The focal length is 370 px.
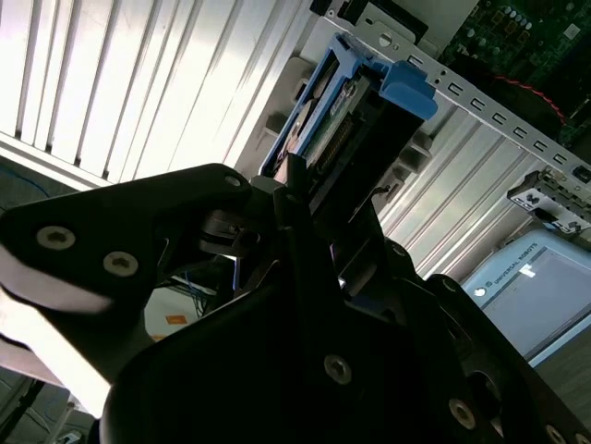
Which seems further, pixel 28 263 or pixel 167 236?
pixel 167 236

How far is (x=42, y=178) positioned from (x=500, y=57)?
162.9 cm

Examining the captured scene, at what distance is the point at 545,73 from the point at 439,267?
0.964ft

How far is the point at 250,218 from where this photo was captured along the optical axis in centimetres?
10.8

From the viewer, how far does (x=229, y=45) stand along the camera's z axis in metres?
0.417

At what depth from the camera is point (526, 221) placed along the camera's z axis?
0.518 meters

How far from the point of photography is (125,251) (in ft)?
0.241

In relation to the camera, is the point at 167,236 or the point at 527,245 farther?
the point at 527,245

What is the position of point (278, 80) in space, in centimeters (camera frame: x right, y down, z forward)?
(-1.9, -16.4, 43.2)

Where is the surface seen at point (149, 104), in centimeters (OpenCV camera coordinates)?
(-18.3, -14.6, 45.8)

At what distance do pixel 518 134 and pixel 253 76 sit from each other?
0.289 metres

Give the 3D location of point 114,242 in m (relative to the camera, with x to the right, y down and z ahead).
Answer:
(-0.036, 0.005, 0.074)

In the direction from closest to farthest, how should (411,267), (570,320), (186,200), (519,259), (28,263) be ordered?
(28,263)
(186,200)
(411,267)
(519,259)
(570,320)

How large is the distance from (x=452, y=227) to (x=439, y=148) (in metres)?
0.127

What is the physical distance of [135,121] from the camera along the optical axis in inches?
18.52

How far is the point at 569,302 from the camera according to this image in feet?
1.874

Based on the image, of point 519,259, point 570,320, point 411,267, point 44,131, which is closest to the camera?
point 411,267

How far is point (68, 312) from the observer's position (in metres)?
0.067

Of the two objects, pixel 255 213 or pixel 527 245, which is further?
pixel 527 245

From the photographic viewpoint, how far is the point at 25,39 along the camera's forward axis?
42.3 centimetres

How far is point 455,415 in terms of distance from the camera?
0.069m

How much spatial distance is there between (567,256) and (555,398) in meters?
0.528

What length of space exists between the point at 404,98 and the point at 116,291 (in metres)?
0.104
